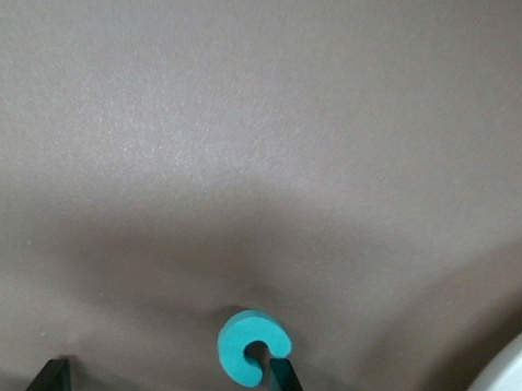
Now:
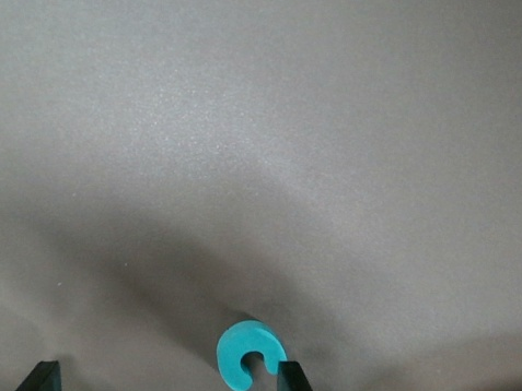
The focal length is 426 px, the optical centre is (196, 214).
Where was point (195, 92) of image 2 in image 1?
[112, 104]
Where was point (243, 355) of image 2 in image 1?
[245, 346]
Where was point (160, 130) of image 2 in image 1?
[91, 153]
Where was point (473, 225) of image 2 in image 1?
[435, 145]
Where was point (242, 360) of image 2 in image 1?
[244, 351]
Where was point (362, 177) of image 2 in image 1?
[307, 133]
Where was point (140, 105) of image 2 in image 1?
[63, 135]
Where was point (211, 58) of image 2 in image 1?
[117, 66]
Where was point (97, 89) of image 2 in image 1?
[17, 132]
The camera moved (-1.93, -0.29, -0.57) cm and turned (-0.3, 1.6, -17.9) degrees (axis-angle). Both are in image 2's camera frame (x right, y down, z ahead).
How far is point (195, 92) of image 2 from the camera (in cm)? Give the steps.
Match in image 1: (112, 104)
Lens distortion: small
With the camera's turn undone = (112, 104) rotated by (0.3, -1.6, 17.9) degrees = (138, 79)
Parallax in x = 138 - 195 = -57 px
Pixels from centre = 138 - 196 = -58 px
Depth = (focal length * move right - pixels from centre * move ahead) / parallax = (426 * (-1.93) - (-58) * (-0.57)) / (-57) = (-822.18 - 33.06) / (-57) = -855.24 / (-57) = 15.0 cm
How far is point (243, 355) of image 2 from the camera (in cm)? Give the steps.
Match in image 1: (245, 346)
Lens distortion: small
With the camera's turn undone = (245, 346) rotated by (0.3, -1.6, 17.9) degrees = (191, 350)
Parallax in x = 191 - 243 = -52 px
Pixels from centre = 191 - 196 = -5 px
Depth = (focal length * move right - pixels from centre * move ahead) / parallax = (426 * (-1.93) - (-5) * (-0.57)) / (-52) = (-822.18 - 2.85) / (-52) = -825.03 / (-52) = 15.9 cm
